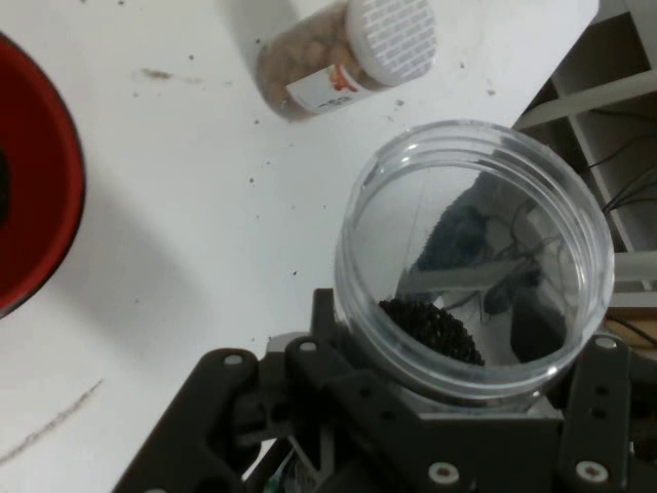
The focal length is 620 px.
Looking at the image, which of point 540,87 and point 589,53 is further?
point 589,53

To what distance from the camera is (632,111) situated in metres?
1.303

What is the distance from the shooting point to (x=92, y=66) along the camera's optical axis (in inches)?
14.92

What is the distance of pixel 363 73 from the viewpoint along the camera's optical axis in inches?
14.99

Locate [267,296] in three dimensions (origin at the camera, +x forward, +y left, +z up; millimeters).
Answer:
(443, 45, -36)

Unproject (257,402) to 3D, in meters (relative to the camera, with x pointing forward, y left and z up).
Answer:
(0.134, 0.016, -0.034)

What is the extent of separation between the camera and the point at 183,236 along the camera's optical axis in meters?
0.407

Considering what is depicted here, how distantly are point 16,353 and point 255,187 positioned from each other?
0.185 meters

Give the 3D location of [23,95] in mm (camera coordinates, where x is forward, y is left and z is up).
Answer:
(307, 150, 74)

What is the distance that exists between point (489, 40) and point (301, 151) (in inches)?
10.86

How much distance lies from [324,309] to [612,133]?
1.331 m

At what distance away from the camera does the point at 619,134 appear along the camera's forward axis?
1.330 m

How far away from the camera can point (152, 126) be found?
1.311 ft

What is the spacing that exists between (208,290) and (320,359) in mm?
290

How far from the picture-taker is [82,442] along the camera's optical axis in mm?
359

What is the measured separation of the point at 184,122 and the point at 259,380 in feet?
1.002

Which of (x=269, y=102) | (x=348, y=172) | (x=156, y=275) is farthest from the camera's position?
(x=348, y=172)

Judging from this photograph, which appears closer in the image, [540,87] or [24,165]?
[24,165]

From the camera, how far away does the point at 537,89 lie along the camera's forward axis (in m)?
0.675

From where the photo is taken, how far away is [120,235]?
381 mm

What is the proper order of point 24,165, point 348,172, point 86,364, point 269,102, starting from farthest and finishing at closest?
1. point 348,172
2. point 269,102
3. point 86,364
4. point 24,165

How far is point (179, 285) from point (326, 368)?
28.6cm
